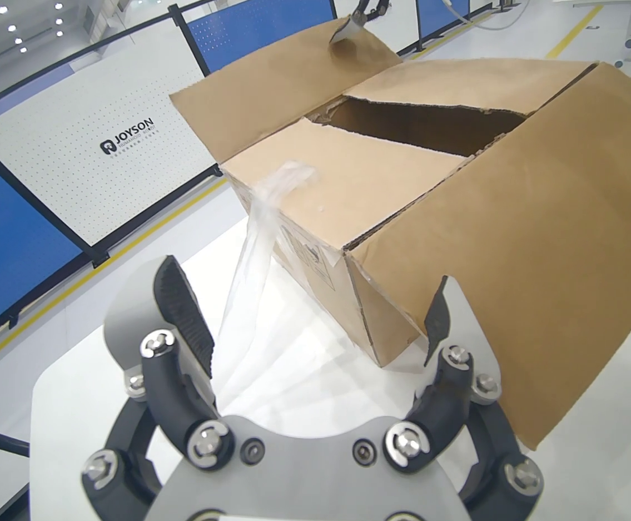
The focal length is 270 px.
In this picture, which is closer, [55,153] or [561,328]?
[561,328]

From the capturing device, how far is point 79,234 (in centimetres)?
181.8

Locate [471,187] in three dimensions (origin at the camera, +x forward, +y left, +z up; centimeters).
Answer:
(14.7, -8.6, 4.0)

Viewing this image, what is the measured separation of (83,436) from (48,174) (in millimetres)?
2083

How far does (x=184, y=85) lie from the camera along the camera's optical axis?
1924mm

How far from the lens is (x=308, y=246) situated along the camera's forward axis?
0.612 feet

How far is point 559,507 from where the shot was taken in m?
0.152

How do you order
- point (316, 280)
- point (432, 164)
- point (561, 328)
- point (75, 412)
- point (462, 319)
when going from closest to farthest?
point (462, 319)
point (561, 328)
point (432, 164)
point (316, 280)
point (75, 412)

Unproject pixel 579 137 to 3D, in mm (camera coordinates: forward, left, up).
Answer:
(172, -183, 86)

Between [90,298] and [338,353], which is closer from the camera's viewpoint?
[338,353]

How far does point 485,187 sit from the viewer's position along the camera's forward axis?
14.7 centimetres

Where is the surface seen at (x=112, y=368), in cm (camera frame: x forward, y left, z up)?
(35.9, 29.2, -15.5)

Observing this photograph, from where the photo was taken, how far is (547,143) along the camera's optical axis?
0.556ft

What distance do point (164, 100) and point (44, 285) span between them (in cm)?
160.7

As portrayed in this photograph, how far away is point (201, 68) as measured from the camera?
195.6 centimetres

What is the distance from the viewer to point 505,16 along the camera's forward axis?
11.324 feet

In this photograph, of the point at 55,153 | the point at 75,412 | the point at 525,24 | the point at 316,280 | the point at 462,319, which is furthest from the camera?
the point at 525,24

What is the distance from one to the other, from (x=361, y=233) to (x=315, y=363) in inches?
7.10

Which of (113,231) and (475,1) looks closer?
(113,231)

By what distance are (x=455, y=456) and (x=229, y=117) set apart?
401 millimetres

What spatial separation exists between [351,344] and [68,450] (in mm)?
367

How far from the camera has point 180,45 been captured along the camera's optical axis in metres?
1.811

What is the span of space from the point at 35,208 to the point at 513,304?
245.0 centimetres
